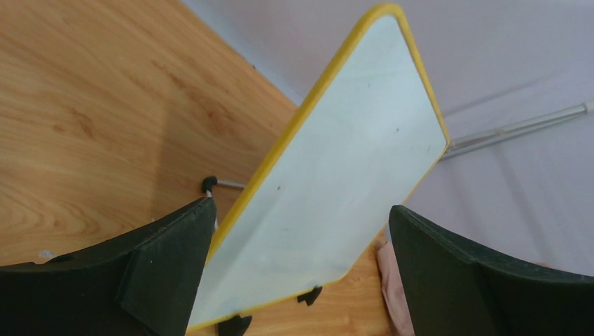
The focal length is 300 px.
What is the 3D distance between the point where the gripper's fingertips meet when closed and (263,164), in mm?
49

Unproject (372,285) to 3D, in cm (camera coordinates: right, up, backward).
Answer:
(15.9, -25.9, -68.4)

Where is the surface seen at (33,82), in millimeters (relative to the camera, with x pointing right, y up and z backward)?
(-202, 66, -224)

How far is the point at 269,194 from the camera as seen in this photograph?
200 mm

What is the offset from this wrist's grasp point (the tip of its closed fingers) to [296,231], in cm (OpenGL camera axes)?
(-0.4, -3.4, -11.6)

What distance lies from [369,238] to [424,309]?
1.213 ft

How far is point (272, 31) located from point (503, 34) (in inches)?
16.97

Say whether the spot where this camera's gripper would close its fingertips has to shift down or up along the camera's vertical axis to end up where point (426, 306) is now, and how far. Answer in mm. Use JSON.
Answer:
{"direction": "down", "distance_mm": 27}

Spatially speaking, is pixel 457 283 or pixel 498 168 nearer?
pixel 457 283

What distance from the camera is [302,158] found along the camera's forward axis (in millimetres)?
201

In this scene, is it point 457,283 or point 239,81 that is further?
point 239,81

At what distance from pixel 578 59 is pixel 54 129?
904 millimetres

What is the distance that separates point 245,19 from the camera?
46.7 centimetres

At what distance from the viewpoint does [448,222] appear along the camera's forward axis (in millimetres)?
885

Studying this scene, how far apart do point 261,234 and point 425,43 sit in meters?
0.505

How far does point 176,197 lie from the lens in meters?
0.302

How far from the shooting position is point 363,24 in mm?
167

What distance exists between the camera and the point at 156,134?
30.6 cm

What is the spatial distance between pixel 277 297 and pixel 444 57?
1.775 feet

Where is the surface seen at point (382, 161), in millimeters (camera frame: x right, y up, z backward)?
(80, 10, -303)

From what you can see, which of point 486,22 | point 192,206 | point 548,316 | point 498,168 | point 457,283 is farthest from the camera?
point 498,168

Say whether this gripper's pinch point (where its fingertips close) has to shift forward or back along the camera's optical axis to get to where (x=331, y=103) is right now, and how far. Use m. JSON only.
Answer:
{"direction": "forward", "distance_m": 0.036}

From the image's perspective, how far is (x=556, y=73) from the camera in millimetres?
673

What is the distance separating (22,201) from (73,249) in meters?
0.045

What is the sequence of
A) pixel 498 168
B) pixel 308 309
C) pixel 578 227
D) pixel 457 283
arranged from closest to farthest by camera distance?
pixel 457 283
pixel 308 309
pixel 578 227
pixel 498 168

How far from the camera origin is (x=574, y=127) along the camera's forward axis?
0.793 meters
